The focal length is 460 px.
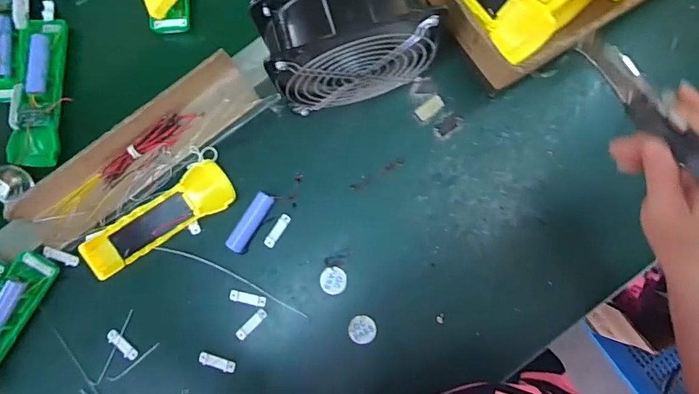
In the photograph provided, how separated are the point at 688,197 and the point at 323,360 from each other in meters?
0.348

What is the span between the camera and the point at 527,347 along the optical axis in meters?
0.462

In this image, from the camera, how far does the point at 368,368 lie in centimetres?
46.6

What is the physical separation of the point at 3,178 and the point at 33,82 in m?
0.109

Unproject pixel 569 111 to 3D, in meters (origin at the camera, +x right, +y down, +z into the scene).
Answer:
(0.234, -0.091, 0.485)

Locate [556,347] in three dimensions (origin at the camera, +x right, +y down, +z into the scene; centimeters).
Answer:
(52.8, 38.4, 116.0)

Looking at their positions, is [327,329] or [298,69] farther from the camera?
[327,329]

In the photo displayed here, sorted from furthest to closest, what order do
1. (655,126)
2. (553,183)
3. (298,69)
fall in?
(553,183)
(298,69)
(655,126)

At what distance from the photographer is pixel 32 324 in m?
0.487

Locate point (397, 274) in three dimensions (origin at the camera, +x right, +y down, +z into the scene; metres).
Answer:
(0.050, 0.080, 0.474)

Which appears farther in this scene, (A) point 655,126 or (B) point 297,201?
(B) point 297,201

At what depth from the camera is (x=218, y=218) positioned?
19.40 inches

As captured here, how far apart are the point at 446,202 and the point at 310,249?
0.498ft

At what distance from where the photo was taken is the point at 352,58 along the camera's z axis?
15.04 inches

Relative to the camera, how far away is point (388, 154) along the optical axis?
0.487 metres

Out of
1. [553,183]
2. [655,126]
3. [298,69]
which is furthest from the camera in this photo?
[553,183]

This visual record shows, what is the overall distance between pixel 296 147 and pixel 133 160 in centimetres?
17.6

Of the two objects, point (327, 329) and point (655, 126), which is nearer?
point (655, 126)

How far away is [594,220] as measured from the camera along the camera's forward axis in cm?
46.2

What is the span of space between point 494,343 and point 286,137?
0.997 feet

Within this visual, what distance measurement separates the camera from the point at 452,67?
47.6 cm

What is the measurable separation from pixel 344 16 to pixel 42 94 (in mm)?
371

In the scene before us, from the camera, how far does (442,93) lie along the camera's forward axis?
1.599 ft
